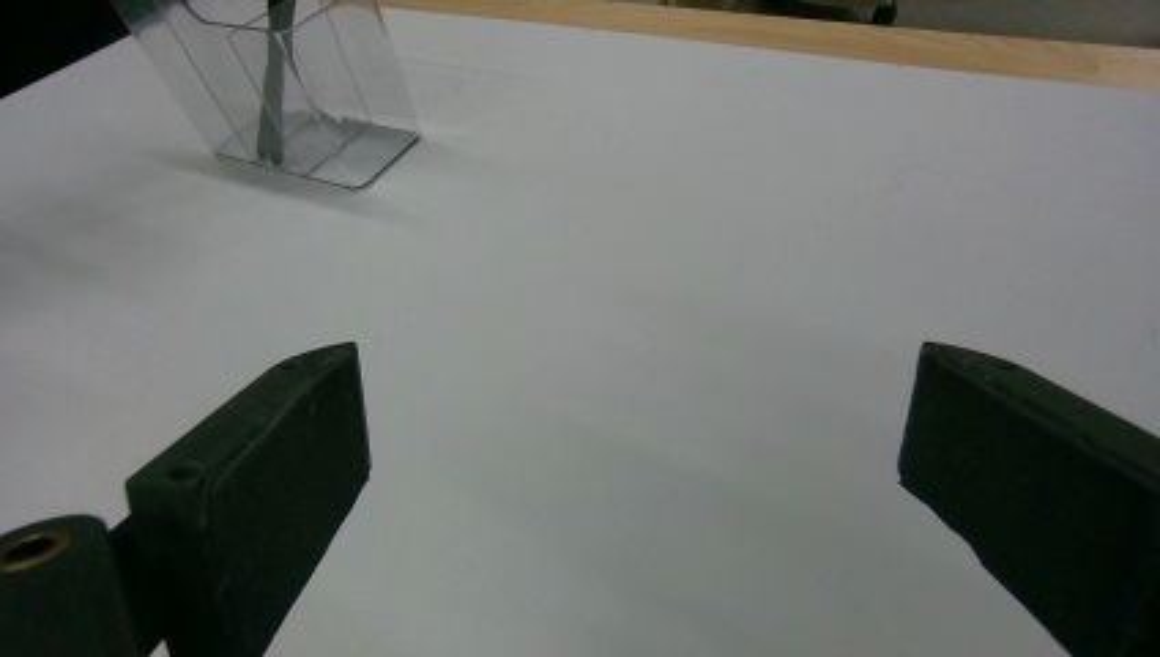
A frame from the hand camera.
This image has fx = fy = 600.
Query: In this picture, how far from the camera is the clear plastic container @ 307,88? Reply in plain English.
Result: The clear plastic container @ 307,88 lies at roughly 27.3 centimeters from the camera.
